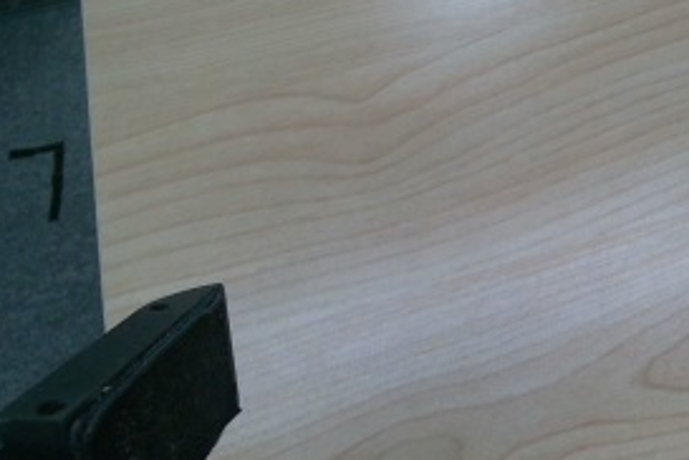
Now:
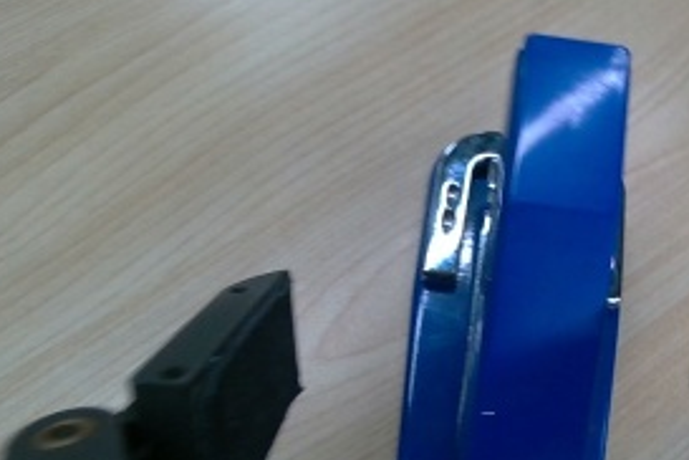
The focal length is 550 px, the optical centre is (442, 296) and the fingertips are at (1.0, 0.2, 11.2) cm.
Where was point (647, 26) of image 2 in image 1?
out of view
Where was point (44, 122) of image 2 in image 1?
[499, 72]
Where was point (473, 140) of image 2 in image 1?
out of view
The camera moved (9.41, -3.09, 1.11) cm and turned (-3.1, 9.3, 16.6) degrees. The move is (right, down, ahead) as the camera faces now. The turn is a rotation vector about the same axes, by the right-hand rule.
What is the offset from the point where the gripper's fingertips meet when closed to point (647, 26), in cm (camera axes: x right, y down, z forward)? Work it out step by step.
Same point in image 1: out of view, so can't triangulate
Depth by eye ≈ 19.2 cm
Right of the camera = (x − centre x) × depth / focal length = (647 − 442) × 19.2 / 550 = 7.2 cm
Down from the camera = (y − centre y) × depth / focal length = (26 − 296) × 19.2 / 550 = -9.4 cm
From the fingertips = (right, down, depth) − fingertips = (7.2, -9.4, 19.2) − (1.0, 0.2, 11.2) = (6.2, -9.6, 8.0) cm
Would the fingertips close on that exact spot? no
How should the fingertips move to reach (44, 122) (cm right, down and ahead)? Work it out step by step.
Same point in image 1: (499, 72)
Lens distortion: small
Without the rotation = (499, 72) rotated by (3.1, -9.3, -16.6) degrees = (338, 41)
Parallax in x = 338 − 44 = 294 px
Pixels from centre = 338 − 442 = -104 px
Depth = (focal length × move right − pixels from centre × move ahead) / parallax = (550 × 9.41 − (-104) × 1.11) / 294 = (5175.5 − (-115.44)) / 294 = 5290.94 / 294 = 18.0 cm
Right of the camera ≈ -13.2 cm
Down from the camera ≈ -5.8 cm
From the fingertips = (right, down, depth) − fingertips = (-13.2, -5.8, 18.0) − (1.0, 0.2, 11.2) = (-14.2, -6.0, 6.8) cm
Would the fingertips close on that exact spot? no
